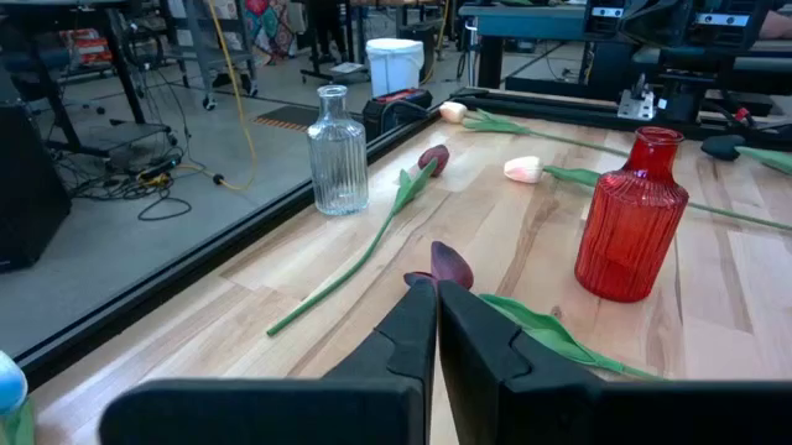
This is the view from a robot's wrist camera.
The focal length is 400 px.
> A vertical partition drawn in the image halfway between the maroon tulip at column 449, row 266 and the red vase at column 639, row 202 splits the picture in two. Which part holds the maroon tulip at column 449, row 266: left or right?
left
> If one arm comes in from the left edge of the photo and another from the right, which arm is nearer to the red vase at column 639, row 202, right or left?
right
